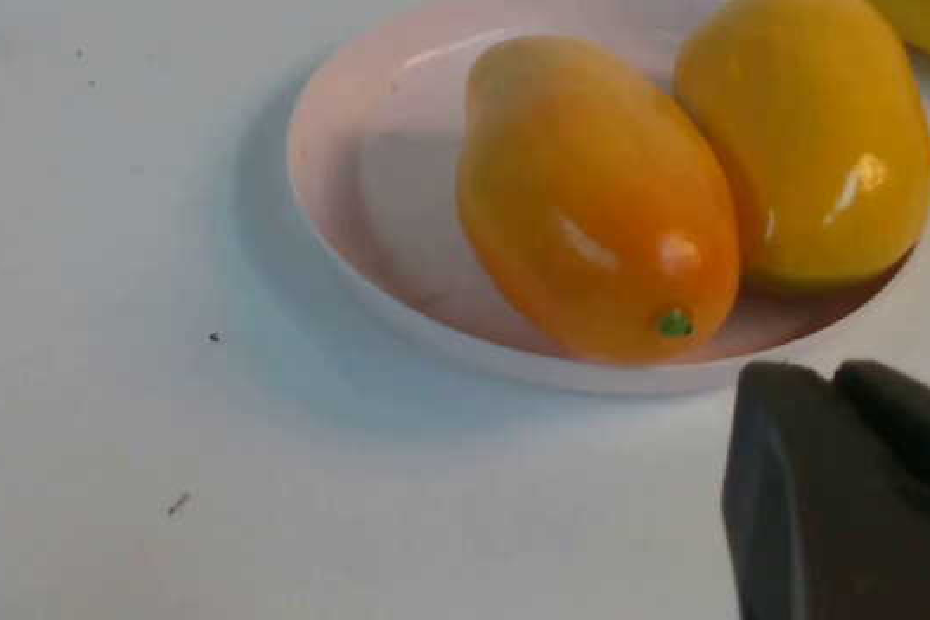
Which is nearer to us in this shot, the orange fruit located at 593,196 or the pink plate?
the orange fruit
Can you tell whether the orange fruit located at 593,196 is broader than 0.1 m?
no
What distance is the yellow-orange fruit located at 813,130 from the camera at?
0.260 m
